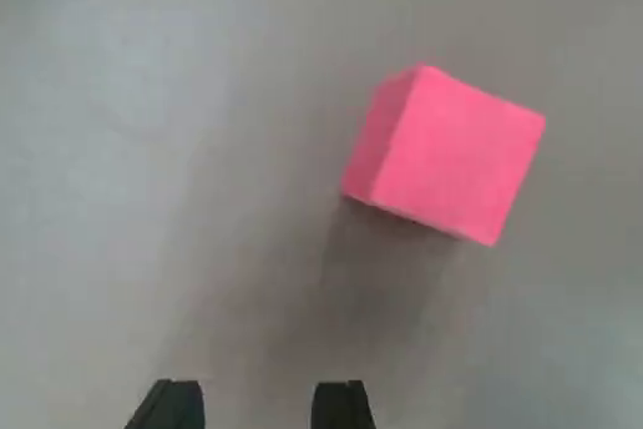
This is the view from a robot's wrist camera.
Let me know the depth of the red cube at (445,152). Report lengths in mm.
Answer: 201 mm.
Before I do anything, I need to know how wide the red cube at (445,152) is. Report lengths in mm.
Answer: 78 mm.
